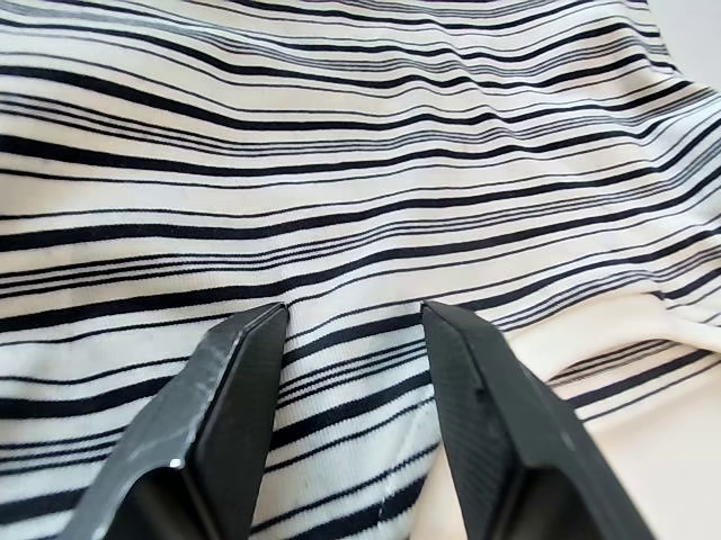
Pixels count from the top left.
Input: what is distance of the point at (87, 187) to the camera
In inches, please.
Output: approximately 3.6in
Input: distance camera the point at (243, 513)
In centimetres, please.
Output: approximately 6.5cm
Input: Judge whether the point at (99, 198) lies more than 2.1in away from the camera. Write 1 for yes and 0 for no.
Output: 1
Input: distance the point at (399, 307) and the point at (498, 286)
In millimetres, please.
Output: approximately 39mm
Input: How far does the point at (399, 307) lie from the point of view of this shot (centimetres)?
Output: approximately 10.5cm
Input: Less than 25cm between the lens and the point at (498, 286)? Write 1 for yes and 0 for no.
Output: 1
